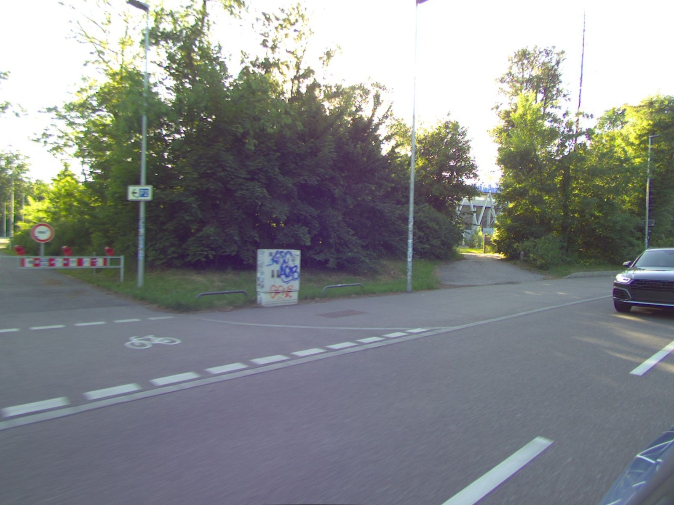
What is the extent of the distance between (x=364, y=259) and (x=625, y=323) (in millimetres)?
11421

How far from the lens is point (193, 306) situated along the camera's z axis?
9.80 meters

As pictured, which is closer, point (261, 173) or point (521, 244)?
point (261, 173)

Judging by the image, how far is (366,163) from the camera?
18690 mm

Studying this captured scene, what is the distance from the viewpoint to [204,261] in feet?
52.7

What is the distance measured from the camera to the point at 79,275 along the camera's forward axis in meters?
16.0

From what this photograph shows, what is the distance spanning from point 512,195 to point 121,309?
2970 cm

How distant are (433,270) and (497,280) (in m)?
3.22

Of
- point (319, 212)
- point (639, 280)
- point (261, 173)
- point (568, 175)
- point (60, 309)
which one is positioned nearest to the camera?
point (60, 309)

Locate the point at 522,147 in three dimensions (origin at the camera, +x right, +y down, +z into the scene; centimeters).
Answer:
(1327, -730, 3081)

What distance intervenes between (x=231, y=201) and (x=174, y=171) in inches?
92.7

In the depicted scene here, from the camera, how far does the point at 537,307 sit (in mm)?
11161

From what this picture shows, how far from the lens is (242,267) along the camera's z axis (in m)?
17.2

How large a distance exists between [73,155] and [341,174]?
1326cm

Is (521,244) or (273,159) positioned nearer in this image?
(273,159)

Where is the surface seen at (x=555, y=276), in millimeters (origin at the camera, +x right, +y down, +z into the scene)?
(11921, 1277, 23634)

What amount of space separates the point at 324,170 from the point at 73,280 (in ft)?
34.9

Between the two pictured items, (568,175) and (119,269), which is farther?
(568,175)

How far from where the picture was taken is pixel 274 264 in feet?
35.8

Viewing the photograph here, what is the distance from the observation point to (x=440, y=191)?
31.9 m

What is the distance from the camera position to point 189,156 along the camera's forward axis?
571 inches

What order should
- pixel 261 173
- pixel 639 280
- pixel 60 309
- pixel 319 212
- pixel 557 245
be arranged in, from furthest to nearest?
pixel 557 245
pixel 319 212
pixel 261 173
pixel 639 280
pixel 60 309

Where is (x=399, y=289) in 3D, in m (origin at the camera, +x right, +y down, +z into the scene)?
(2.20, 1.28, 15.08)
